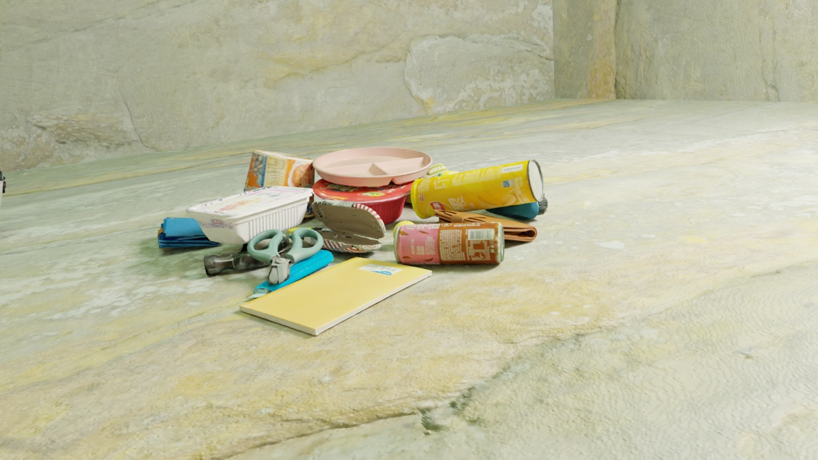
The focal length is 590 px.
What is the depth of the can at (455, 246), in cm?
81.0
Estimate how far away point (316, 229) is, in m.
1.02
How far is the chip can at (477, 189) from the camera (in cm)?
97.2
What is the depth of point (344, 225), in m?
0.89
